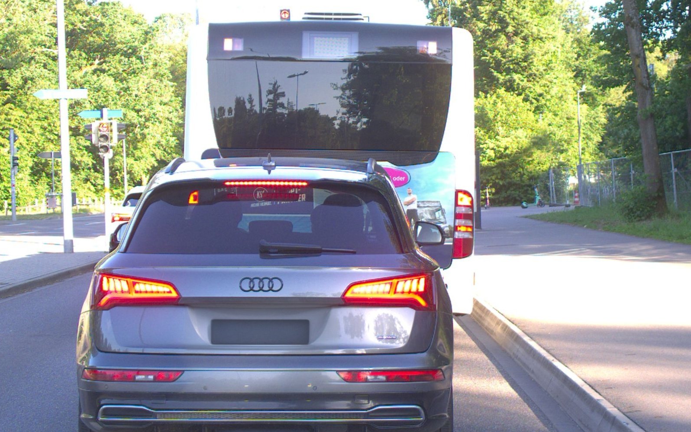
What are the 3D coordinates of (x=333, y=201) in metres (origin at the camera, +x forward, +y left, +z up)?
(7.10, 0.06, 0.07)

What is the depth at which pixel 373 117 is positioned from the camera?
1257 cm

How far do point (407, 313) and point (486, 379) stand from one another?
4.66 metres

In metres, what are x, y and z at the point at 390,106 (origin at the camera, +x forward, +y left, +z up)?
(12.57, -0.38, 0.93)

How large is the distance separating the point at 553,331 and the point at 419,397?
22.3 ft

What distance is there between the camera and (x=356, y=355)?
6.82 metres

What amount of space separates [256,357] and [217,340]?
20 centimetres

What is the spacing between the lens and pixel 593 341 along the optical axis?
12516 mm

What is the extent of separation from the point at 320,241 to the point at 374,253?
0.63 meters

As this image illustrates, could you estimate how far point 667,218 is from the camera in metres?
38.6

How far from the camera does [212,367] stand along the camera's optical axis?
6797 millimetres

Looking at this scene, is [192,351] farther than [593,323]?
No

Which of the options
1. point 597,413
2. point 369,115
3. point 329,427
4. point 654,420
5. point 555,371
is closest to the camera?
point 329,427

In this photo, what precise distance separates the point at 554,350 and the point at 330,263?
5.49 meters

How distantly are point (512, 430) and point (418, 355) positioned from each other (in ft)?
8.11

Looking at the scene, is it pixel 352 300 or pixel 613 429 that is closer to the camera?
pixel 352 300

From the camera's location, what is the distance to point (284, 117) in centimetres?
1258

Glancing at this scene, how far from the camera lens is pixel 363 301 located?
682 centimetres

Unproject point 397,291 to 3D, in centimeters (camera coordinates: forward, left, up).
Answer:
(689, -24, -35)

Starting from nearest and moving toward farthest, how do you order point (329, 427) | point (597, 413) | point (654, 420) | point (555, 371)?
point (329, 427)
point (654, 420)
point (597, 413)
point (555, 371)

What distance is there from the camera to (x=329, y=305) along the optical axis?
683 cm

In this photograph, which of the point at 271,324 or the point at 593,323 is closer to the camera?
the point at 271,324

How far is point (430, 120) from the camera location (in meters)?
12.6
